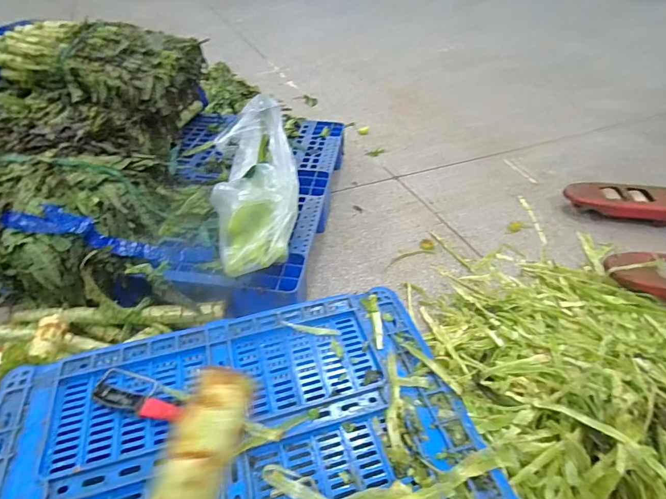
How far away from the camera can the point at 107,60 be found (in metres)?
1.326

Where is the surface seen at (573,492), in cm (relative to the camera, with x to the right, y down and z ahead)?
(36.8, 37.2, 62.6)

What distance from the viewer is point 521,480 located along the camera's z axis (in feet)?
2.031

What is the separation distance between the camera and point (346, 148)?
1.844 meters

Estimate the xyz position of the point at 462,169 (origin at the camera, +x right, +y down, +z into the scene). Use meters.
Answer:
(0.561, -0.345, 1.762)

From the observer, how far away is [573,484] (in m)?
0.626

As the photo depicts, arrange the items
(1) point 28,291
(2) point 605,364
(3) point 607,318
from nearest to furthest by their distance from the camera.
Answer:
(2) point 605,364 < (1) point 28,291 < (3) point 607,318

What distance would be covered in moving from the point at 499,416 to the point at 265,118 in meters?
0.931

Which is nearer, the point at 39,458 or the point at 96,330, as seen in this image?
the point at 39,458

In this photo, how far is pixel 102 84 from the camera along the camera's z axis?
1290 millimetres

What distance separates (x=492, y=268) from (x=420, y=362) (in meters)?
0.783

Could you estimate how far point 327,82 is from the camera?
8.834ft

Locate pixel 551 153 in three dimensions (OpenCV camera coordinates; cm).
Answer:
(98.9, -43.4, 185.2)

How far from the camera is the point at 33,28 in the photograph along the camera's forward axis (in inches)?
54.45

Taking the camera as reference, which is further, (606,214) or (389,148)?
(389,148)

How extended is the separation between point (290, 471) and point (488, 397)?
471 millimetres

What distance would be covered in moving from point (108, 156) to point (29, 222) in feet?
0.900

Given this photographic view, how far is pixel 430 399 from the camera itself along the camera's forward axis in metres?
0.528

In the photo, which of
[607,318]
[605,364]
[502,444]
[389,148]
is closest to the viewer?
[502,444]

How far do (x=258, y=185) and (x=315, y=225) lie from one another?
226 mm

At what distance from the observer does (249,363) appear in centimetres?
57.0

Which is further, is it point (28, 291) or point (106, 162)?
point (106, 162)

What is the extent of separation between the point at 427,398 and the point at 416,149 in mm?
1529
